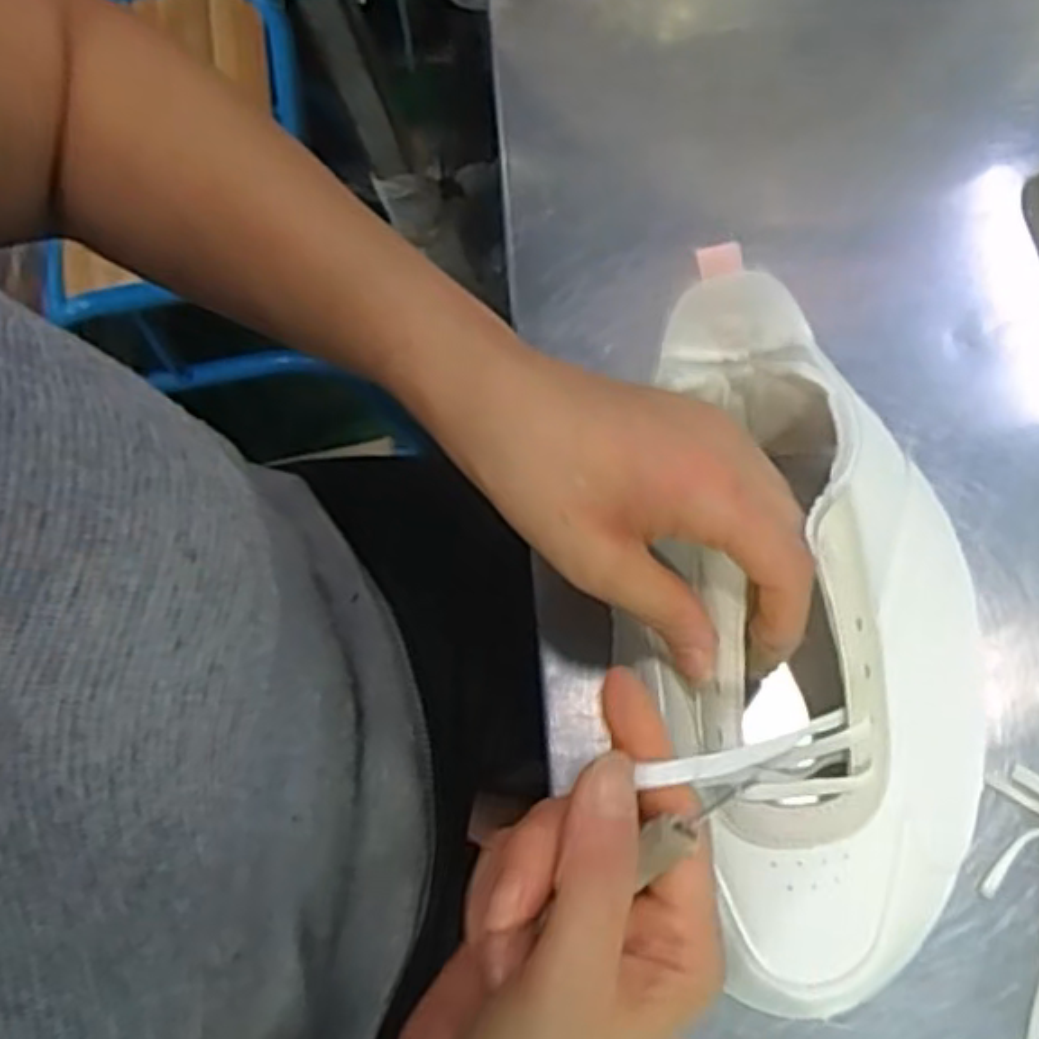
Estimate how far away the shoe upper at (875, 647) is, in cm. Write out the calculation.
Edges: (735, 242), (783, 1018)
Real size ≈ 28.0 cm
Apparent size = sqrt((783 - 735)^2 + (1018 - 242)^2) = 777 px
Focal length ≈ 1040 px
Depth = focal length * real size / apparent size = 1040 * 28.0 / 777 = 37.5 cm
